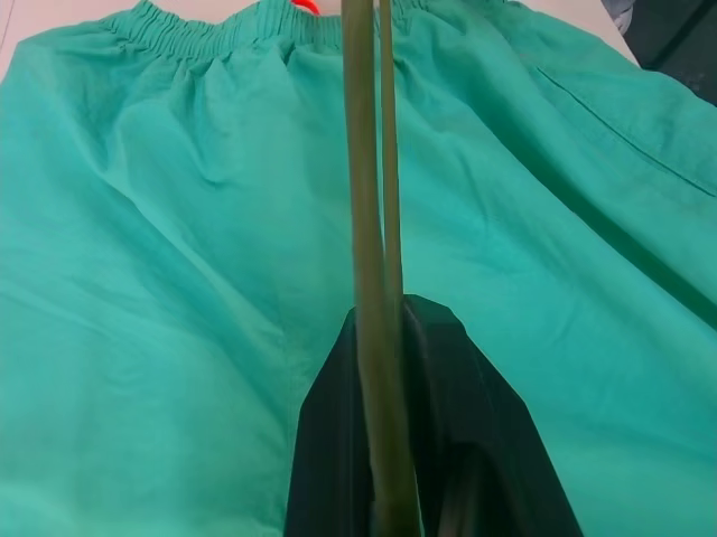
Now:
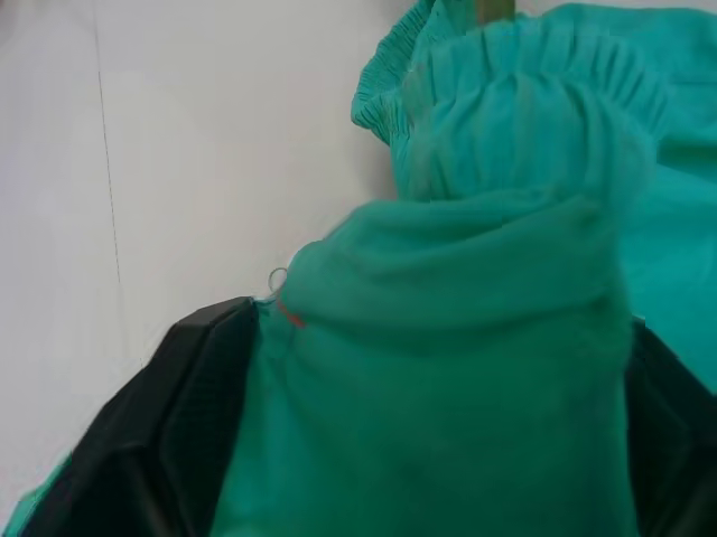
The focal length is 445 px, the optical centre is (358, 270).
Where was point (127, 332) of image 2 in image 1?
out of view
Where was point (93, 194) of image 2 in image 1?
out of view
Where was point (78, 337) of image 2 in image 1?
out of view
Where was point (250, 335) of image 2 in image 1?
on the gripper
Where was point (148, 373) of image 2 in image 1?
on the gripper
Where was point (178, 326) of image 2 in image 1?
on the gripper
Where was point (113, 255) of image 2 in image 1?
out of view
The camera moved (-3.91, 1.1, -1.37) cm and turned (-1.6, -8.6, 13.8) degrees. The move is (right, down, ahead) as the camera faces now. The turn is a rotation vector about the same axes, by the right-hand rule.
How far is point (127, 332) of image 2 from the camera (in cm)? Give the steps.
Match in image 1: out of view, so can't triangulate
Estimated depth ≈ 28.1 cm
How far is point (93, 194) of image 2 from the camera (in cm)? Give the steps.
Match in image 1: out of view, so can't triangulate
Estimated depth ≈ 33.6 cm
